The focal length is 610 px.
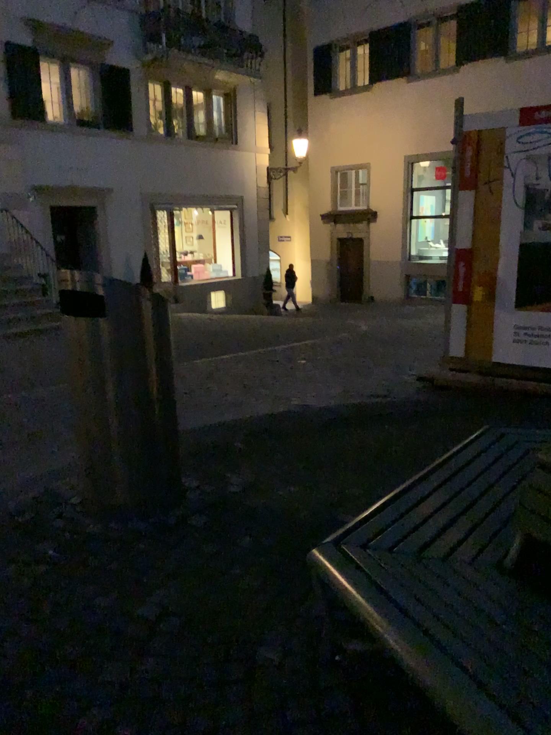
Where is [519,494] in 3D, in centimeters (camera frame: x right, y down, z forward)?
(88, 48, 219)

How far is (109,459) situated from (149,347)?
577 millimetres

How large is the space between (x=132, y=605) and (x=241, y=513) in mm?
851

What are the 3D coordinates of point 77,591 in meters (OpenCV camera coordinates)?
(-0.75, 0.88, 2.32)

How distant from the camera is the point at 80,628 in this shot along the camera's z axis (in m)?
2.11

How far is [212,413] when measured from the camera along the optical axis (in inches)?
185

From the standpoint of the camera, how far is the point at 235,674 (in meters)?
1.86

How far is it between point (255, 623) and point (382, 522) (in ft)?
1.88

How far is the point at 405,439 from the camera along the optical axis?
4.02 metres

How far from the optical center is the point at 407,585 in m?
1.61

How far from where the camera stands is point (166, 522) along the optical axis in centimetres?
286

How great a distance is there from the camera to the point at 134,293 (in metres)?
2.68

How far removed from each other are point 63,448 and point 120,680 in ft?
7.90

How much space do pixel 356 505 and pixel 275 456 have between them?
872 mm

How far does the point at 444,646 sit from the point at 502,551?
55cm

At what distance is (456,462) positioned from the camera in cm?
249

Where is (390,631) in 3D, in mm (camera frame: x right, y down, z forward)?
(270, 633, 1418)

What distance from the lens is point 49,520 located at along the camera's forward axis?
9.34 ft
